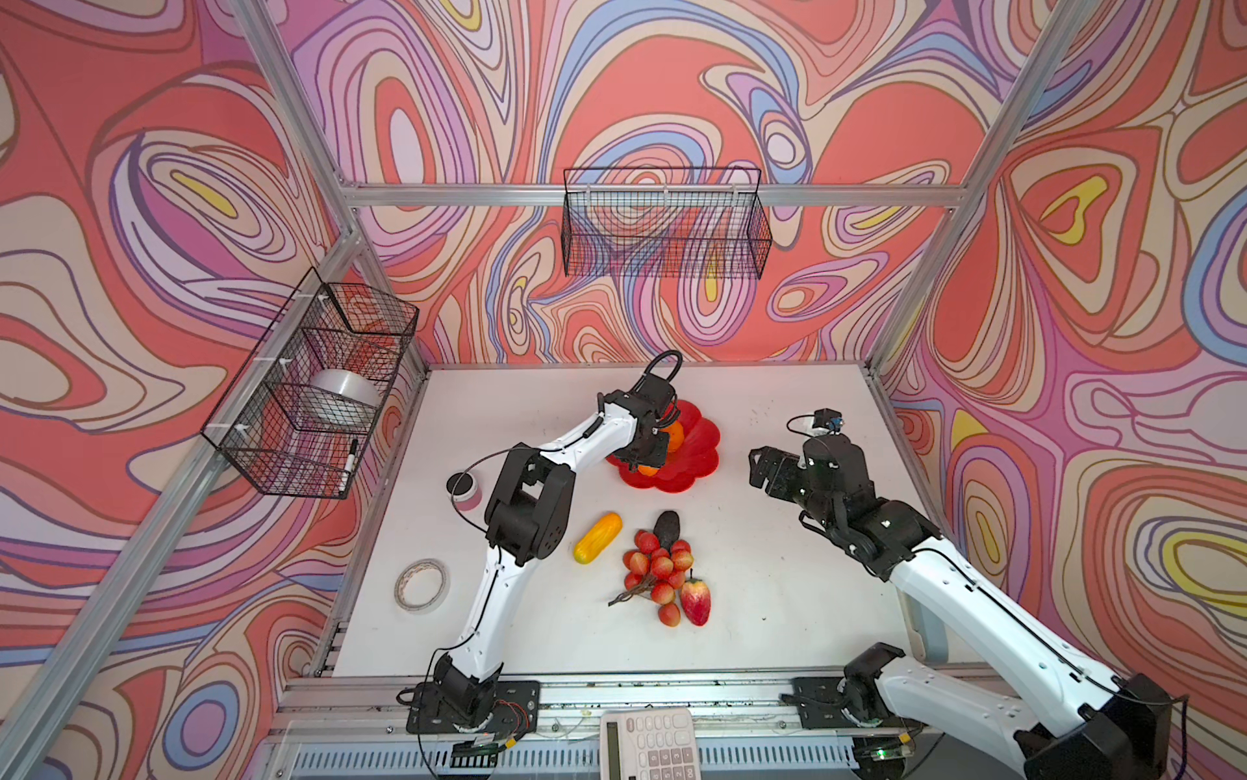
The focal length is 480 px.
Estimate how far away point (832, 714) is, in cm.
73.9
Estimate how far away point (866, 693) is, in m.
0.653
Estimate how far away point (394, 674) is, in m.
0.783
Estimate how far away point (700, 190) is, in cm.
90.8
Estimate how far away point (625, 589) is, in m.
0.855
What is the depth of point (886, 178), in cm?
93.0
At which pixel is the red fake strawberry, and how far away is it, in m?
(695, 596), 0.817 m
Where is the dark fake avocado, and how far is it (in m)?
(667, 527), 0.906 m
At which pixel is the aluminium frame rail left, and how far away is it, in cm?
(249, 383), 68.7 cm
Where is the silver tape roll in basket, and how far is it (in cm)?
(336, 398), 71.2 cm
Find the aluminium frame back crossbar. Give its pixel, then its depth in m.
(350, 194), 0.907 m
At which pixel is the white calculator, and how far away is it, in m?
(631, 740), 0.697 m
